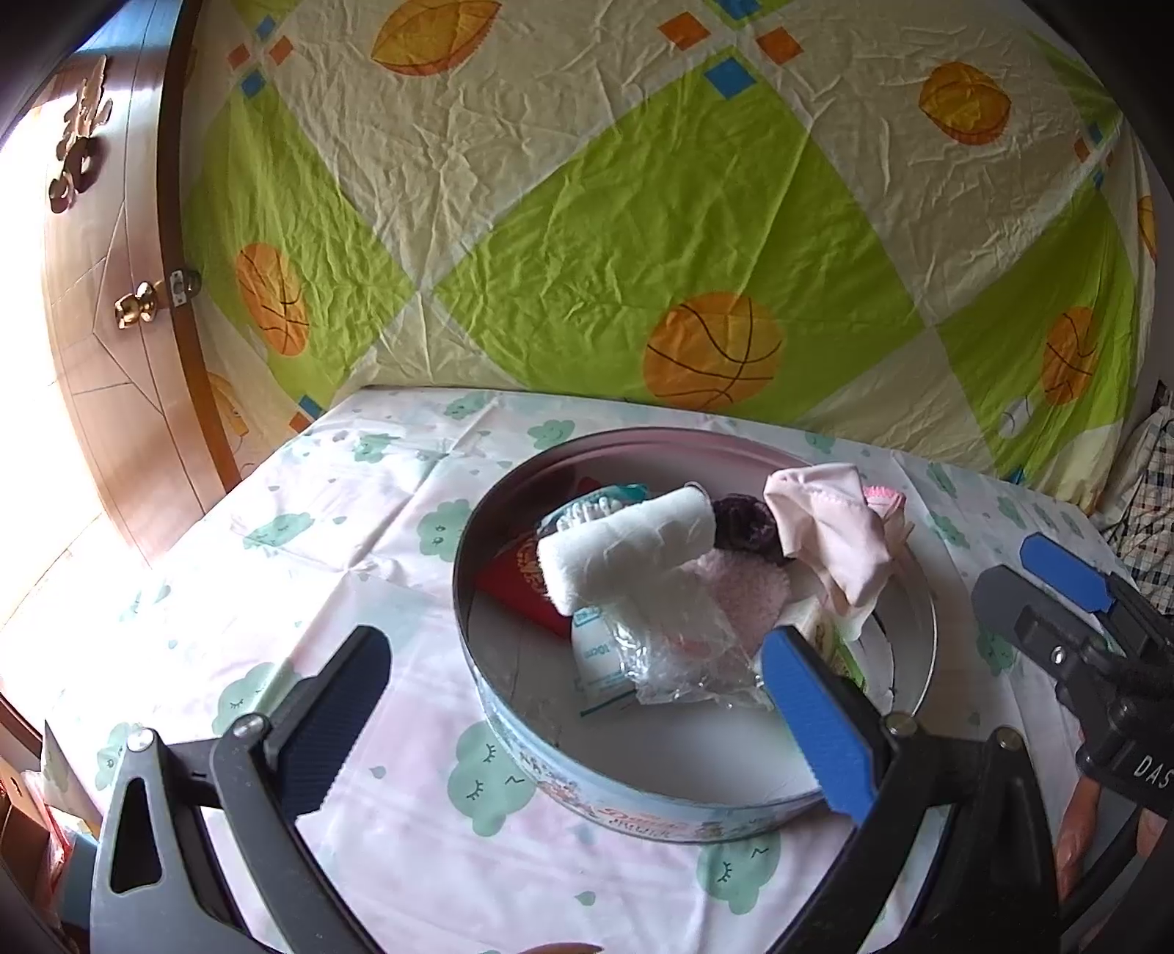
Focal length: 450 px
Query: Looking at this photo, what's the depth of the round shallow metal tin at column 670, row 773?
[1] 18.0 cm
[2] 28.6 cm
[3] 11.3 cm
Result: [1]
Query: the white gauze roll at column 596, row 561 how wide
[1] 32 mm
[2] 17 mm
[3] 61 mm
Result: [1]
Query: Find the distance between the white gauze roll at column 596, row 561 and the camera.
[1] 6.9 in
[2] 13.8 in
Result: [1]
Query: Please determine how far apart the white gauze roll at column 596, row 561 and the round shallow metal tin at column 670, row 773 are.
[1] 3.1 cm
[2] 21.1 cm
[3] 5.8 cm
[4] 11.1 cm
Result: [4]
